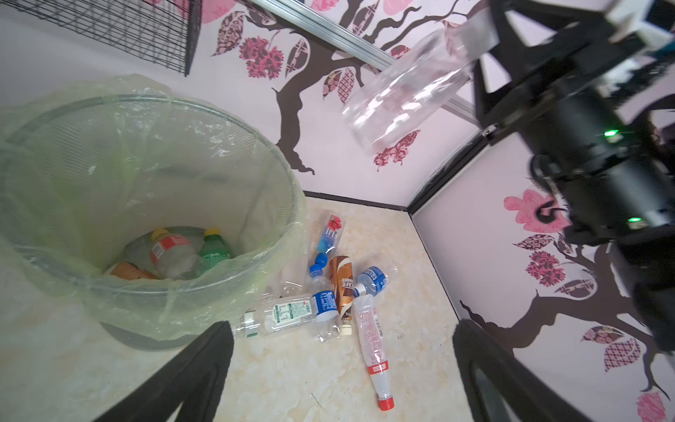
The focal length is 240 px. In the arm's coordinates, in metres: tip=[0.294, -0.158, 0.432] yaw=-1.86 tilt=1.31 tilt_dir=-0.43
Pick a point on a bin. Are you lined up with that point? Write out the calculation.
Bin: pixel (204, 164)
Where the gripper would land if lowered straight down: below the picture
Offset right in the picture ≈ -0.136 m
Offset up in the picture ≈ 0.279 m
Picture right, in the arm's axes = (cos(yaw), sin(yaw)) = (cos(-1.86), sin(-1.86)) = (-0.285, -0.958)
Picture up, in the arm's axes = (-sin(yaw), cos(yaw)) = (0.958, -0.285)
Move = offset right × picture right + offset up × picture up = -0.136 × (-0.285, -0.958) + 0.279 × (0.958, -0.285) = (0.306, 0.051) m
Target = tip + move = (0.294, -0.158) + (0.306, 0.051) = (0.600, -0.107) m
Length of the move = √(0.306² + 0.051²) = 0.310 m
Lined up (within 0.02 m)? 0.310 ≥ 0.02, so no
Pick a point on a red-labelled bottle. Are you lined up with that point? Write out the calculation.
Red-labelled bottle: pixel (171, 251)
Where the gripper would land if lowered straight down: below the picture
Offset right in the picture ≈ -0.146 m
Offset up in the picture ≈ 0.205 m
Picture right, in the arm's axes = (cos(yaw), sin(yaw)) = (cos(-1.86), sin(-1.86)) = (-0.285, -0.958)
Picture up, in the arm's axes = (-sin(yaw), cos(yaw)) = (0.958, -0.285)
Move = offset right × picture right + offset up × picture up = -0.146 × (-0.285, -0.958) + 0.205 × (0.958, -0.285) = (0.238, 0.081) m
Target = tip + move = (0.294, -0.158) + (0.238, 0.081) = (0.532, -0.077) m
Length of the move = √(0.238² + 0.081²) = 0.251 m
Lined up (within 0.02 m)? 0.251 ≥ 0.02, so no
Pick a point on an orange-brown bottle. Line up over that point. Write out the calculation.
Orange-brown bottle: pixel (127, 271)
Where the gripper would land if lowered straight down: below the picture
Offset right in the picture ≈ -0.189 m
Offset up in the picture ≈ 0.166 m
Picture right, in the arm's axes = (cos(yaw), sin(yaw)) = (cos(-1.86), sin(-1.86)) = (-0.285, -0.958)
Picture up, in the arm's axes = (-sin(yaw), cos(yaw)) = (0.958, -0.285)
Move = offset right × picture right + offset up × picture up = -0.189 × (-0.285, -0.958) + 0.166 × (0.958, -0.285) = (0.213, 0.134) m
Target = tip + move = (0.294, -0.158) + (0.213, 0.134) = (0.507, -0.024) m
Length of the move = √(0.213² + 0.134²) = 0.252 m
Lined up before moving (within 0.02 m)? 0.252 ≥ 0.02, so no
